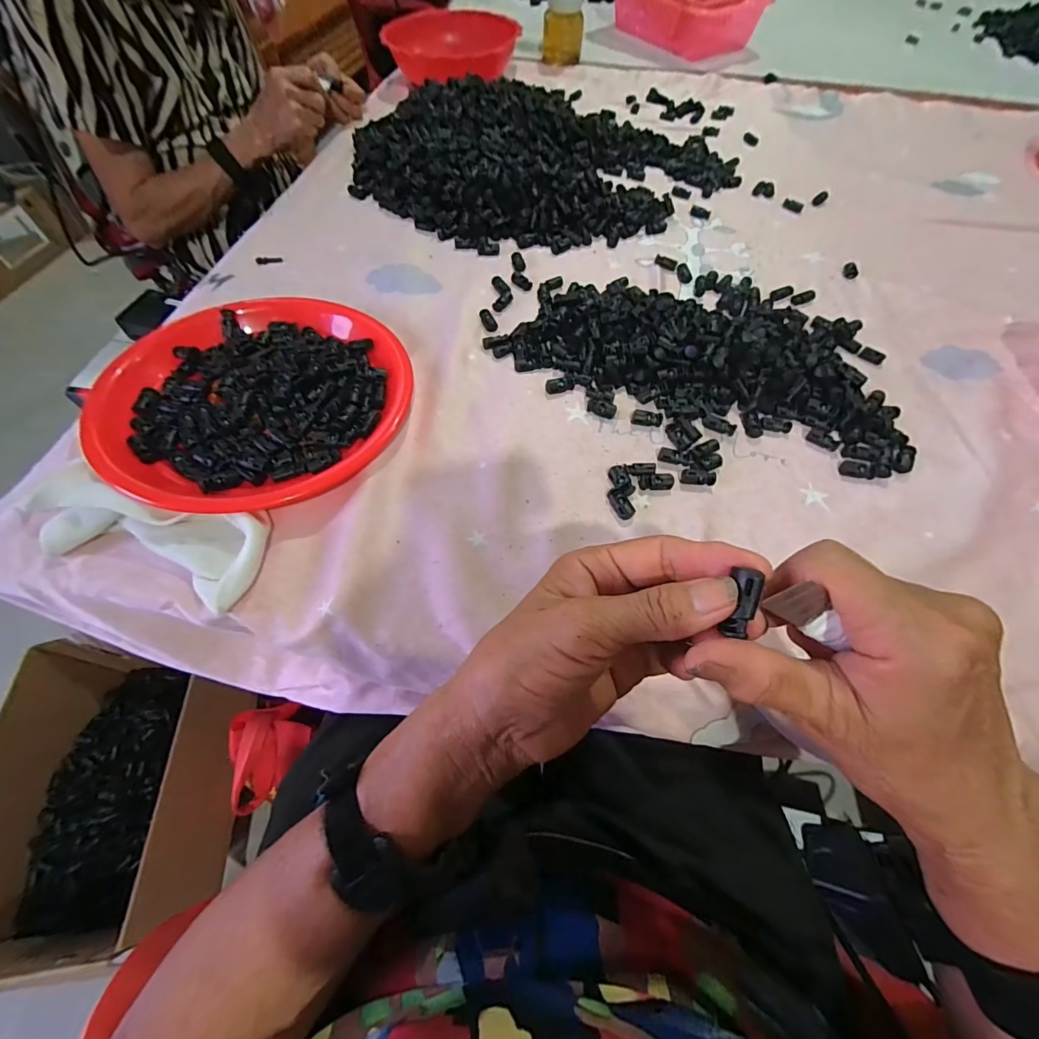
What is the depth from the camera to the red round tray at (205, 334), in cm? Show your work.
Opposite edges: (80, 445), (412, 372)
Physical size parallel to the image plane: about 30.5 cm
Size in the image = sqrt((412 - 80)^2 + (445 - 372)^2) = 340 px
Focal length: about 450 px
Distance from the camera = focal length * physical size / size in the image = 450 * 30.5 / 340 = 40.4 cm
